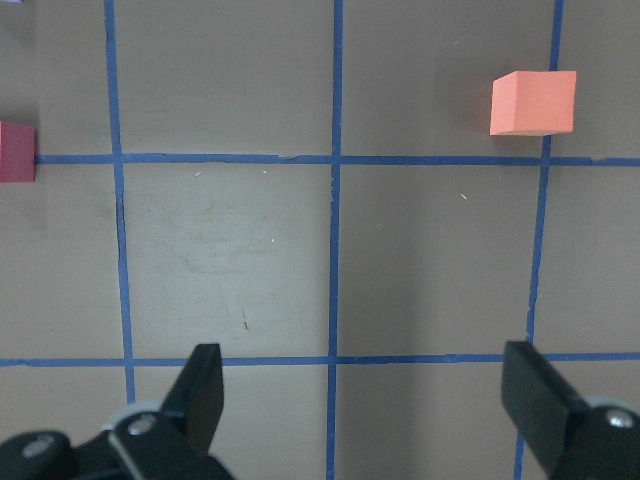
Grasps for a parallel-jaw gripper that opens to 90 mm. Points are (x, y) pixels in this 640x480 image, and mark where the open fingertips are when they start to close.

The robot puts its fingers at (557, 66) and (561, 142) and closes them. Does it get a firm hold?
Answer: Yes

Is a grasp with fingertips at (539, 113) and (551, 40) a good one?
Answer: No

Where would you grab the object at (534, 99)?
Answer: [[529, 70], [533, 140]]

